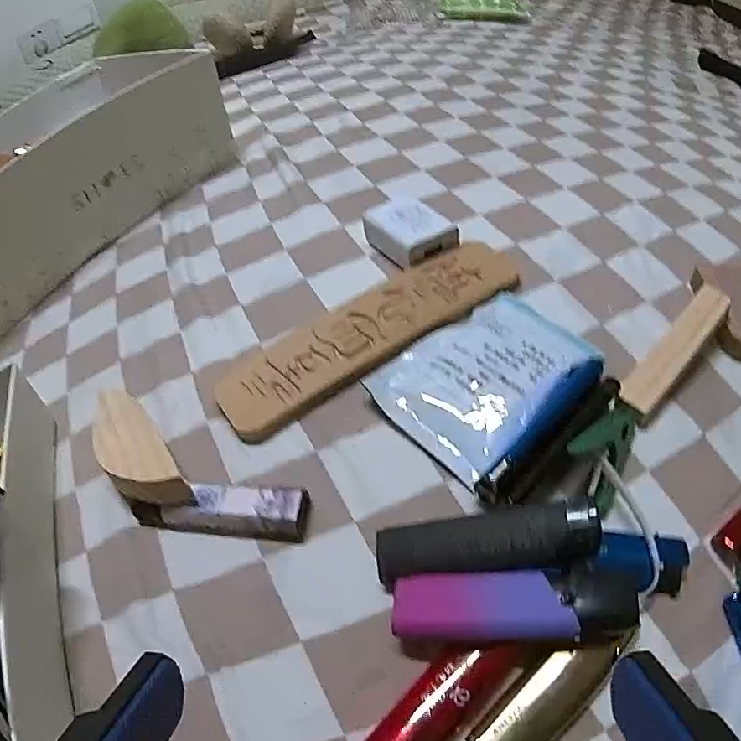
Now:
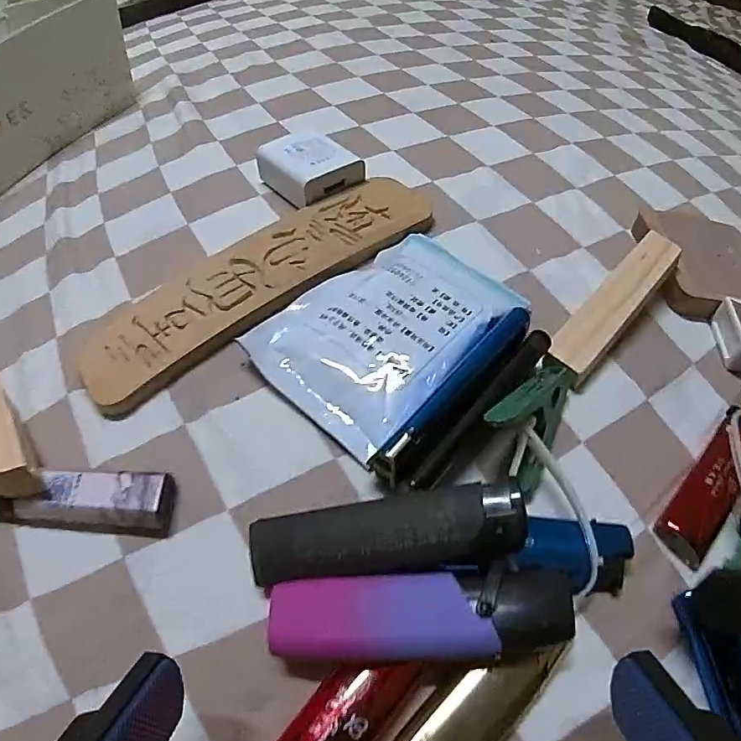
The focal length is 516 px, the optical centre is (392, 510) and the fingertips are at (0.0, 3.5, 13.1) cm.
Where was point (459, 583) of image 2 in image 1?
[547, 580]
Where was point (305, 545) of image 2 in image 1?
[421, 549]
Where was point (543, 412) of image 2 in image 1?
[615, 445]
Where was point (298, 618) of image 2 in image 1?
[418, 606]
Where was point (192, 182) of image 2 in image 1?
[303, 240]
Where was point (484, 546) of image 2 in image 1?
[567, 552]
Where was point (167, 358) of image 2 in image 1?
[298, 395]
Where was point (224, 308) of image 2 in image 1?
[346, 355]
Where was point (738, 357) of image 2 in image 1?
out of view
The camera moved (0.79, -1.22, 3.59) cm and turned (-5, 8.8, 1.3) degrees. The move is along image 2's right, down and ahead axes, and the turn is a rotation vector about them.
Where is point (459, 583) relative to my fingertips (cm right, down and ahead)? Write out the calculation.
Same point in image 1: (547, 580)
Lens distortion: small
With the camera's turn undone = (547, 580) rotated by (5, -8.8, -1.3) degrees = (464, 530)
Disparity in y = 530 - 583 = -53 px
Pixels from centre = 530 - 510 = 20 px
Depth = (focal length × move down - pixels from centre × move ahead) / disparity = (516 × (-1.22) - 20 × 3.59) / (-53) = (-629.52 - 71.8) / (-53) = -701.32 / (-53) = 13.2 cm
Right of the camera = (x - centre x) × depth / focal length = (459 - 392) × 13.2 / 516 = 1.7 cm
Down from the camera = (y - centre y) × depth / focal length = (583 - 510) × 13.2 / 516 = 1.9 cm
Offset = (right, down, depth) - fingertips = (1.7, 1.9, 13.2) - (0.0, 3.5, 13.1) = (1.7, -1.6, 0.1) cm
Would the fingertips close on that exact spot? maybe
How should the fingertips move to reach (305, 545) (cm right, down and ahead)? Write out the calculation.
Same point in image 1: (421, 549)
Lens distortion: small
With the camera's turn undone = (421, 549) rotated by (5, -8.8, -1.3) degrees = (342, 504)
Disparity in y = 504 - 545 = -41 px
Pixels from centre = 504 - 510 = -6 px
Depth = (focal length × move down - pixels from centre × move ahead) / disparity = (516 × (-1.22) - (-6) × 3.59) / (-41) = (-629.52 - (-21.54)) / (-41) = -607.98 / (-41) = 14.8 cm
Right of the camera = (x - centre x) × depth / focal length = (305 - 392) × 14.8 / 516 = -2.5 cm
Down from the camera = (y - centre y) × depth / focal length = (545 - 510) × 14.8 / 516 = 1.0 cm
Offset = (right, down, depth) - fingertips = (-2.5, 1.0, 14.8) - (0.0, 3.5, 13.1) = (-2.5, -2.5, 1.7) cm
Would the fingertips close on that exact spot? no
